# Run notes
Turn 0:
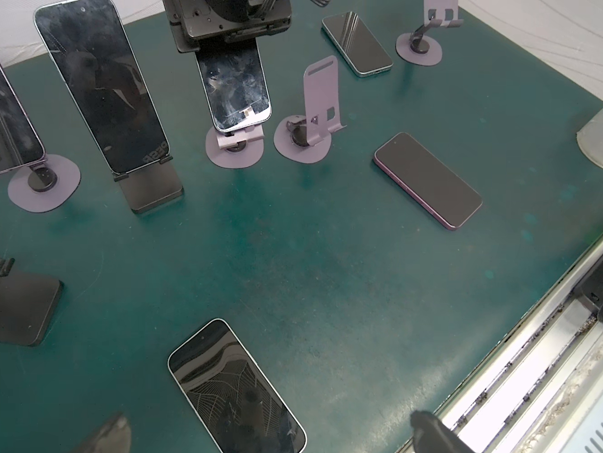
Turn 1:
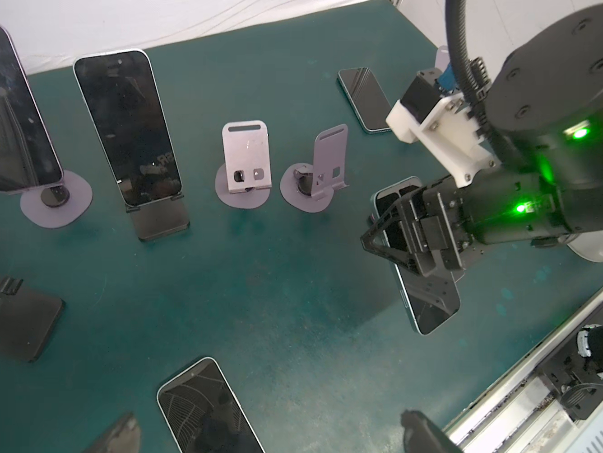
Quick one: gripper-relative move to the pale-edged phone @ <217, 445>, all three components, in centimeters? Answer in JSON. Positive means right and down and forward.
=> {"right_cm": -5.3, "down_cm": 21.9, "forward_cm": 14.3}
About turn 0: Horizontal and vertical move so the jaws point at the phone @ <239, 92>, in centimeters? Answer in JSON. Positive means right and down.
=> {"right_cm": -2.9, "down_cm": -9.1}
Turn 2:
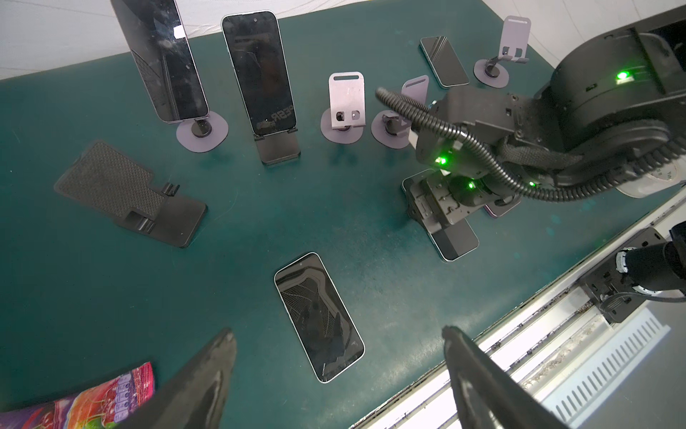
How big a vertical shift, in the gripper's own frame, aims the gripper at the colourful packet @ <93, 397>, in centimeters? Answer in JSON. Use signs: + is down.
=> {"down_cm": 20.5}
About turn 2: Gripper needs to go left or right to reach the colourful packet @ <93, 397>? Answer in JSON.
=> {"value": "left"}
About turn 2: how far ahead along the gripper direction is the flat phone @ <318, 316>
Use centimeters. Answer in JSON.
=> {"value_cm": 17.3}
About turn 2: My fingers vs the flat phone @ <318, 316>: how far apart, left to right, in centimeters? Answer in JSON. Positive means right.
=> {"right_cm": -2.4}
